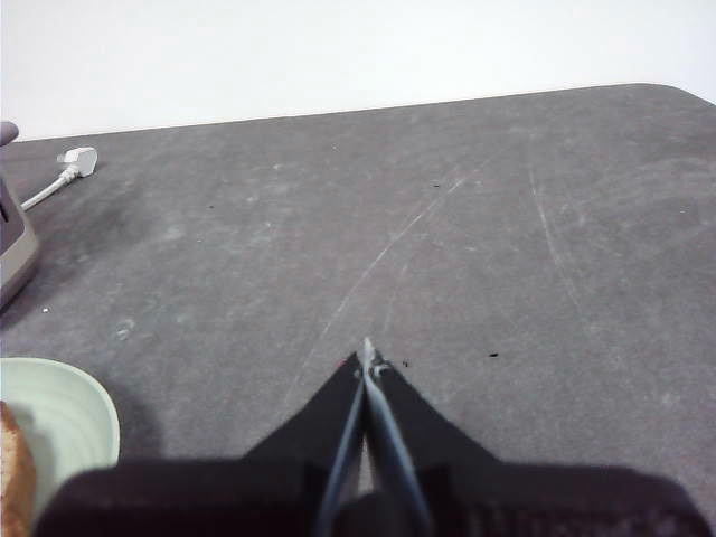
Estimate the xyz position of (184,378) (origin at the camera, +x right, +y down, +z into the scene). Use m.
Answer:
(-0.110, 0.068, 0.306)

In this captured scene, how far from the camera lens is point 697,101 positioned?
2.121 ft

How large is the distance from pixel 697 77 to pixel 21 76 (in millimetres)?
951

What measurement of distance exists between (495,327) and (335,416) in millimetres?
242

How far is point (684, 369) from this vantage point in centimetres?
27.8

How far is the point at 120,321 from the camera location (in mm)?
359

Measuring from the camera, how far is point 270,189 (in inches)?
20.89

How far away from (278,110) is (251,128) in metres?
0.05

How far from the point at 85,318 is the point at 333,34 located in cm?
49.9

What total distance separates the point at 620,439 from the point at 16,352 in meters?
0.37

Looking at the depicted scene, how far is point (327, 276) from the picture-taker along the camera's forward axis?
15.13 inches

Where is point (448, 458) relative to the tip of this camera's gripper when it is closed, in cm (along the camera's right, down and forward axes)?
(1.3, 0.4, -5.4)

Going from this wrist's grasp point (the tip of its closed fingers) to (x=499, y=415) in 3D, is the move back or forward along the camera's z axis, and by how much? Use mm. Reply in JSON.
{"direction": "forward", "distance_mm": 129}

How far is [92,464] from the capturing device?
25.6cm

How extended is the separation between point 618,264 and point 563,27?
1.480 feet

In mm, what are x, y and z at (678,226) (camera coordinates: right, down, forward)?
(244, -32, 398)

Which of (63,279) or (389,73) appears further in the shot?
(389,73)

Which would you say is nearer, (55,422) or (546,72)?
(55,422)

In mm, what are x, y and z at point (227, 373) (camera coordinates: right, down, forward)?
(-84, 64, 306)

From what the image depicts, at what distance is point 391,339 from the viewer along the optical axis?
0.32 meters

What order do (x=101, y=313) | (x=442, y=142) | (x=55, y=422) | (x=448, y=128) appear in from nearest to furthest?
(x=55, y=422) → (x=101, y=313) → (x=442, y=142) → (x=448, y=128)

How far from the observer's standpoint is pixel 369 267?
389 mm

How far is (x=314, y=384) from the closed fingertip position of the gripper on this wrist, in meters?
0.17

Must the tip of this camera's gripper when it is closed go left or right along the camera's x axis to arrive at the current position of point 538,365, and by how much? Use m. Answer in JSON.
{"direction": "right", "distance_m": 0.098}

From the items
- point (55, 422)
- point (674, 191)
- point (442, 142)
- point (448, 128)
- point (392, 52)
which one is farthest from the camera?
point (392, 52)

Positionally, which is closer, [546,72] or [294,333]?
[294,333]

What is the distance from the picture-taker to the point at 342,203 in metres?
0.49
